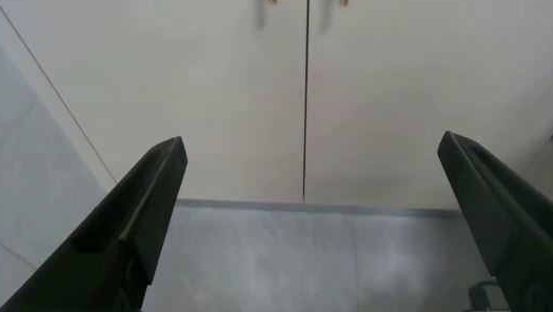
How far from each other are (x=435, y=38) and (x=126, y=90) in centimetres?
43.2

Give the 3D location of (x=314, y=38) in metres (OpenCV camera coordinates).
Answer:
(0.048, -0.148, 0.433)

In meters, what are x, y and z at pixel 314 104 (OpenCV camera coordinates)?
(0.058, -0.077, 0.516)

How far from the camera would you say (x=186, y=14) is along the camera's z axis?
0.420m

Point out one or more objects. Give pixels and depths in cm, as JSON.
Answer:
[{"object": "cabinet doors", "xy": [305, 73], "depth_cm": 47.4}]

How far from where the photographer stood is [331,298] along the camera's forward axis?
2.248 ft

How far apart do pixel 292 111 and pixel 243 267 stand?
38.4 cm

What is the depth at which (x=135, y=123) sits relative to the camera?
0.566 meters

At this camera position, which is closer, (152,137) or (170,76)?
(170,76)

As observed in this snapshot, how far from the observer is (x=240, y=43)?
0.446m

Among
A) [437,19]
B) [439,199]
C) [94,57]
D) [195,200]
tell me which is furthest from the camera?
[195,200]

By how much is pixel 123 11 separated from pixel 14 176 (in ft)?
0.976

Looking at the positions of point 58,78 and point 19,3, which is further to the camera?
point 58,78

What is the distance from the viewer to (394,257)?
738mm

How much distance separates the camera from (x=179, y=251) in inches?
29.87

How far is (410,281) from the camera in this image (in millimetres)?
699

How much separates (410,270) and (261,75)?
524mm

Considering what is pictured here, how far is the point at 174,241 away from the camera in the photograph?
77.5cm
